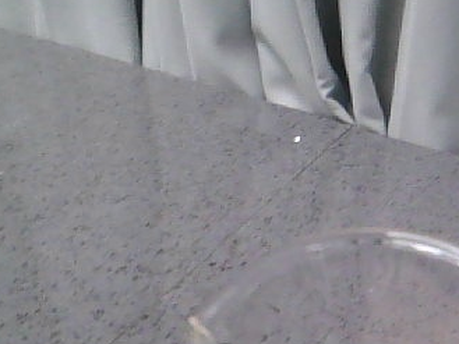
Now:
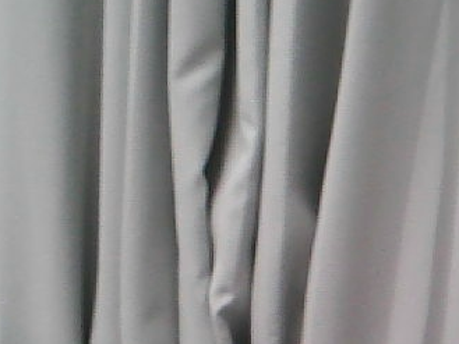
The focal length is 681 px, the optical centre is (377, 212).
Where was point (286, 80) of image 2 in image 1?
out of view
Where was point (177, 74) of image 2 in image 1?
out of view
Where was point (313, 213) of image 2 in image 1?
out of view
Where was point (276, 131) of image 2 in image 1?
out of view
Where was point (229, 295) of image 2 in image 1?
out of view
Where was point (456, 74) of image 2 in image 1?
out of view
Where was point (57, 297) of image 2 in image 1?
out of view
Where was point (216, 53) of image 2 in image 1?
out of view
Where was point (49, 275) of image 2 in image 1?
out of view
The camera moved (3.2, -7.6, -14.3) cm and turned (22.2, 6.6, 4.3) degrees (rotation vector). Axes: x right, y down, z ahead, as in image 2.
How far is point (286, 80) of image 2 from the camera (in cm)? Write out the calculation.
Match in image 1: out of view, so can't triangulate
Depth ≈ 59.6 cm
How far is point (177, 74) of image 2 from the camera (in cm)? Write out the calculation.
Match in image 1: out of view, so can't triangulate
Depth ≈ 61.8 cm
